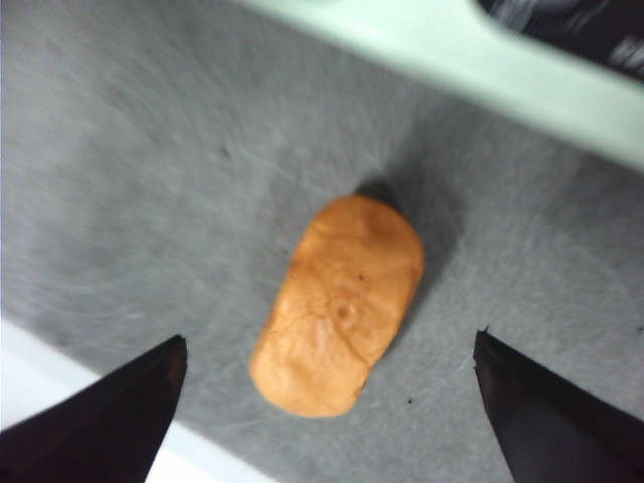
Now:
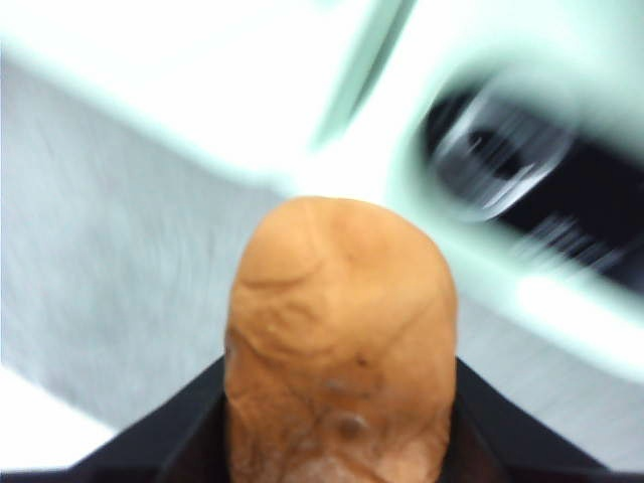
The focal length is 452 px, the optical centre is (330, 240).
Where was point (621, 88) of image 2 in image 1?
out of view
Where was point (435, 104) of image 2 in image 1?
out of view
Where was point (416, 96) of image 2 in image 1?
out of view
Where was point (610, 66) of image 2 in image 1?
out of view
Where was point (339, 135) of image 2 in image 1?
out of view
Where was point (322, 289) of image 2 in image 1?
moved
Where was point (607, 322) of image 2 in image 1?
out of view
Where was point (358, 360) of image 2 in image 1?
moved
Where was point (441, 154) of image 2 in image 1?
out of view
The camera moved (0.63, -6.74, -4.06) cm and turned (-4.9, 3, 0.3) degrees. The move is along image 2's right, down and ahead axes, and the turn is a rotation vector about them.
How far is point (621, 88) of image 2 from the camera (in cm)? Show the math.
Same point in image 1: out of view, so can't triangulate
Estimated depth ~ 15.0 cm
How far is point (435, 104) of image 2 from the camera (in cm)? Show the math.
Same point in image 1: out of view, so can't triangulate
Estimated depth ~ 15.9 cm
